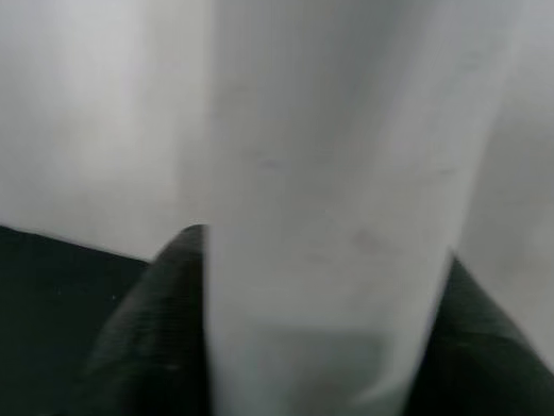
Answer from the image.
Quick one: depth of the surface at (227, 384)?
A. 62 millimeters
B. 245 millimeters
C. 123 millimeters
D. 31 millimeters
A
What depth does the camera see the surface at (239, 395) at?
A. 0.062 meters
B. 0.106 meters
A
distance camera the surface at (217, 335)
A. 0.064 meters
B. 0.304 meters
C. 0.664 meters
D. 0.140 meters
A
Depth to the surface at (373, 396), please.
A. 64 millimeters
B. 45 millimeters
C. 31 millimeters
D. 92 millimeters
A
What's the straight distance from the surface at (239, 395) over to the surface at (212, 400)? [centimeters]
0.5 centimeters
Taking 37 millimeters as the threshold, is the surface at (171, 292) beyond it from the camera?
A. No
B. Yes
B
